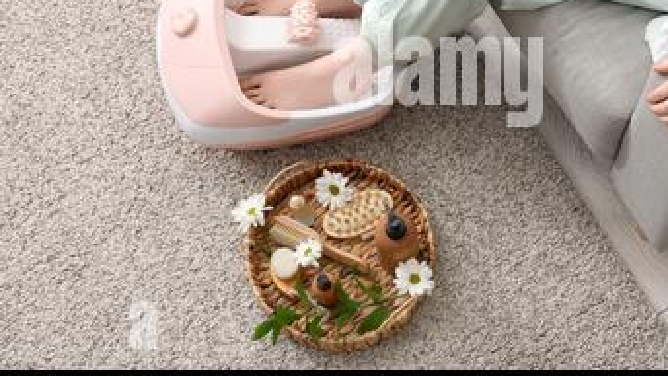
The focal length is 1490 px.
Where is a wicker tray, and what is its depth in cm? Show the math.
Location: (357, 246)
Opposite edges: (320, 162), (355, 349)
Apparent span = √((355 - 320)² + (349 - 162)²) = 190 px
Actual span ≈ 39.5 cm
Depth = focal length × actual span / apparent span = 1490 × 39.5 / 190 = 309.8 cm
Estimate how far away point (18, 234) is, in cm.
315.5
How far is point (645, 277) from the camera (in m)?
3.136
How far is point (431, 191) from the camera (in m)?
3.223
